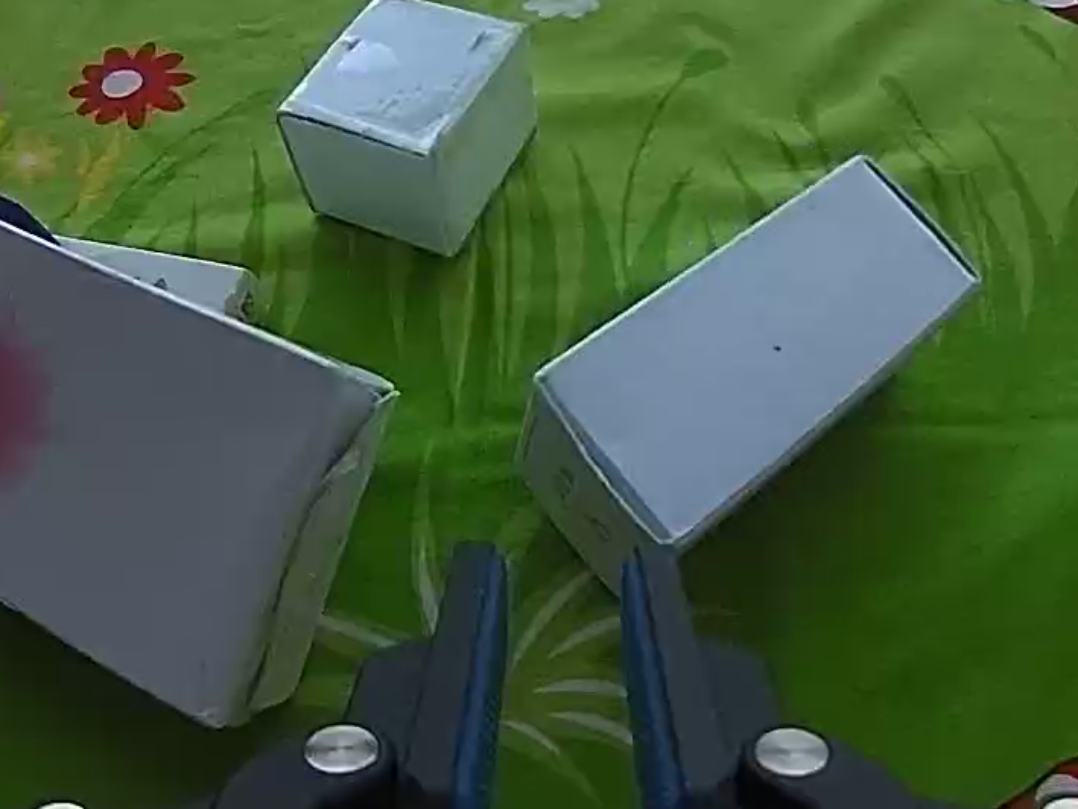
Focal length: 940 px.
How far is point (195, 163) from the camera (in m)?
0.232
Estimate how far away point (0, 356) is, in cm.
15.4
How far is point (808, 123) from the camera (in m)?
0.234
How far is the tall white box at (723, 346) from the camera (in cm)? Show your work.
True size ≈ 3.6 cm
Edges: (672, 281), (803, 446)
Size in pixels = √((803 − 672)² + (446 − 281)²) = 211 px
Distance from the camera = focal length × true size / size in pixels = 940 × 3.6 / 211 = 16.0 cm
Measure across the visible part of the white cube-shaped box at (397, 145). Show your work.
True size ≈ 5.4 cm
Edges: (370, 229), (444, 5)
Size in pixels = √((444 − 370)² + (229 − 5)²) = 236 px
